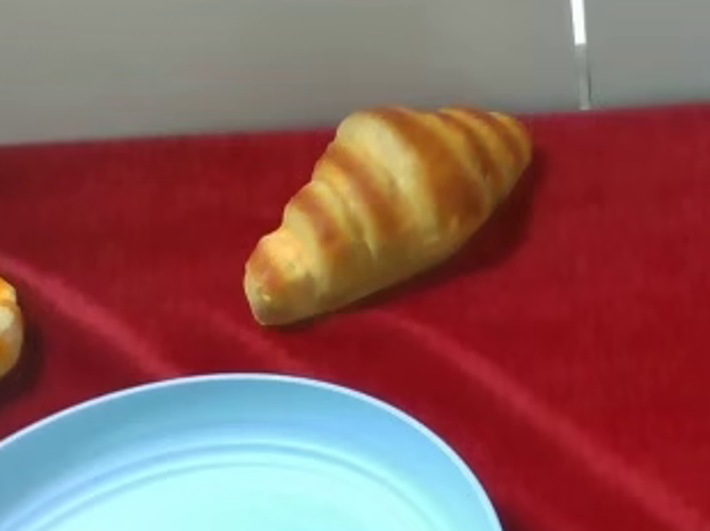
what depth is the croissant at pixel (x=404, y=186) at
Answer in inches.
22.8 inches
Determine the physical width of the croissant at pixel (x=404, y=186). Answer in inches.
2.9 inches
